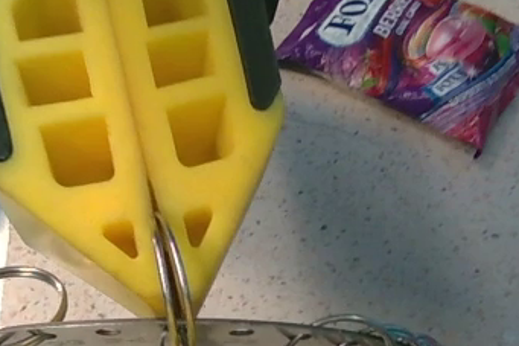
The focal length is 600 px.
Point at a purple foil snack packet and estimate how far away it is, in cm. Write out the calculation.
Position in the image: (446, 61)
Edges: (312, 3), (514, 97)
Size in the image = √((514 − 312)² + (97 − 3)²) = 223 px
Actual size ≈ 16.1 cm
Depth = focal length × actual size / size in the image = 600 × 16.1 / 223 = 43.3 cm
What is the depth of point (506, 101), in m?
0.402
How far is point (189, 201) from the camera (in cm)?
9.7
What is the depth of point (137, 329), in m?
0.106
